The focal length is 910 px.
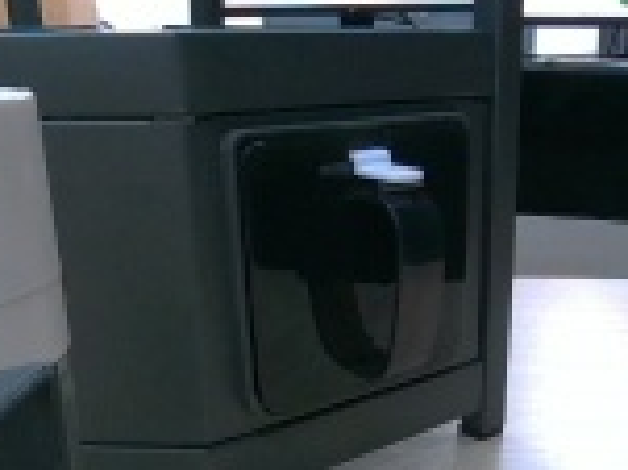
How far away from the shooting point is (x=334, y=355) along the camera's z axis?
0.692 ft

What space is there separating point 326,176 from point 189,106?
1.36 inches

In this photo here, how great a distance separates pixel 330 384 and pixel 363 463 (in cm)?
4.9

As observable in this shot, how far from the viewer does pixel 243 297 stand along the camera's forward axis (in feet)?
0.65

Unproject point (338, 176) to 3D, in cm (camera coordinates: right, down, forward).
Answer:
(0.6, -1.3, 20.4)

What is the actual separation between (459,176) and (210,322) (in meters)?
0.07

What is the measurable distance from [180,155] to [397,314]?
0.06 metres

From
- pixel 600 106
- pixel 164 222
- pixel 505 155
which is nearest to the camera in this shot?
pixel 164 222

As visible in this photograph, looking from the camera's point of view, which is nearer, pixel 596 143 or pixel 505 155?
pixel 505 155

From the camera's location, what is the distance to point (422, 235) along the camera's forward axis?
0.20 meters

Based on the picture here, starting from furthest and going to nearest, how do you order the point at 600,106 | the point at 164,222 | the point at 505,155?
the point at 600,106 > the point at 505,155 > the point at 164,222

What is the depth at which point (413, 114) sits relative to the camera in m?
0.22

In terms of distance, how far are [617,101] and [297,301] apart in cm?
81.0

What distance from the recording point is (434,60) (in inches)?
8.85

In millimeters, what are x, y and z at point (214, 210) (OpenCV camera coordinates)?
(-20, -5, 194)

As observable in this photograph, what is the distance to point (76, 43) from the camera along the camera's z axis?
0.19 m

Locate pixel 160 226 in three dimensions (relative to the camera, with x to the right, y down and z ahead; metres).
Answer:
(-0.031, -0.001, 0.194)

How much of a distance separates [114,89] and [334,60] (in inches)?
1.92

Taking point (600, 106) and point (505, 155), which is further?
point (600, 106)

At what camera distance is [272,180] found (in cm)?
19.8

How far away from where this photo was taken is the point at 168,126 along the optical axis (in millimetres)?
188

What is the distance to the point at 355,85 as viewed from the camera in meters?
0.21

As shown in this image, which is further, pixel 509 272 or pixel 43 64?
pixel 509 272
